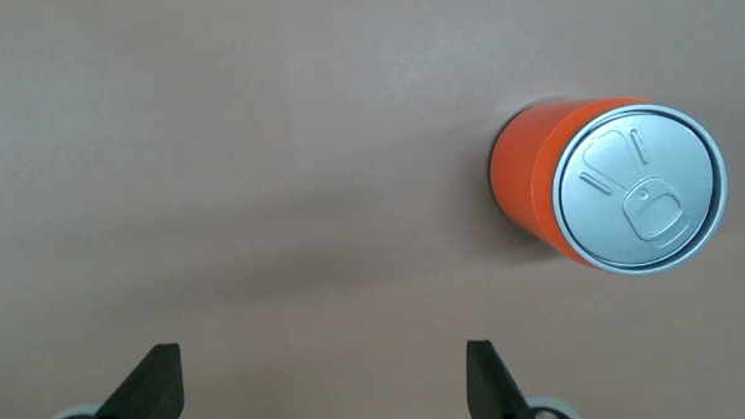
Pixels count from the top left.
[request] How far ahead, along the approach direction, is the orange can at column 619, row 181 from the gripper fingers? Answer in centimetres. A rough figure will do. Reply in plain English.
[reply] In the pointing direction, the distance still to close between the jaws and the orange can at column 619, row 181 is 30 cm.
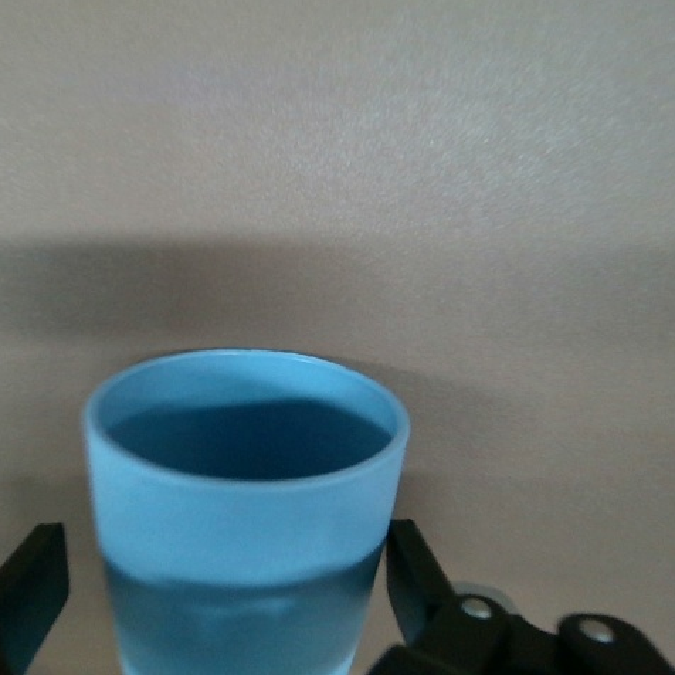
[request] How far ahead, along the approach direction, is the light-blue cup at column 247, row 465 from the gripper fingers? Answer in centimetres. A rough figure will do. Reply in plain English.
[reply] In the pointing direction, the distance still to close between the jaws and the light-blue cup at column 247, row 465 is 2 cm.
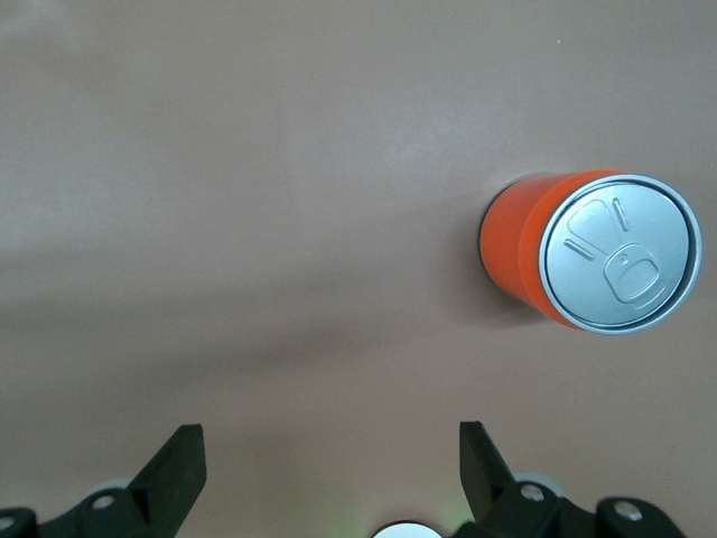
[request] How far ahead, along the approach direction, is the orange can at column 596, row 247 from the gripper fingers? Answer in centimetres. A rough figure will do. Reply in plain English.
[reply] In the pointing direction, the distance still to close between the jaws and the orange can at column 596, row 247 is 28 cm.
